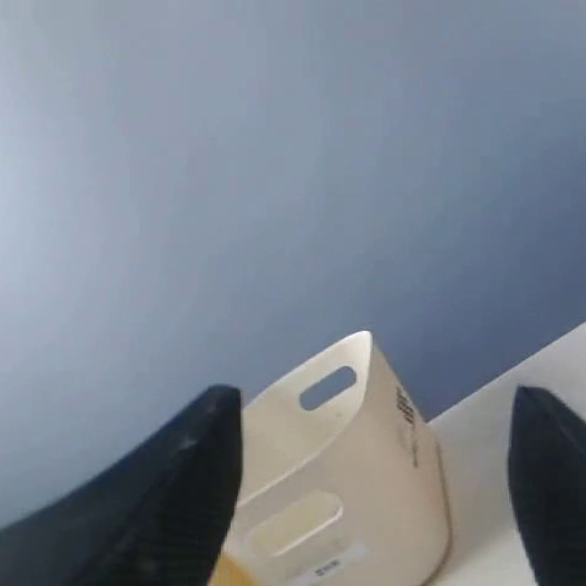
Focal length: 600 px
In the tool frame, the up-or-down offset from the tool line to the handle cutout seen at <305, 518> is 307 millimeters down.
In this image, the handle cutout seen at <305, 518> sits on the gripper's left.
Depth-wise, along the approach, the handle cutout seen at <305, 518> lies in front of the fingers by 307 millimeters.
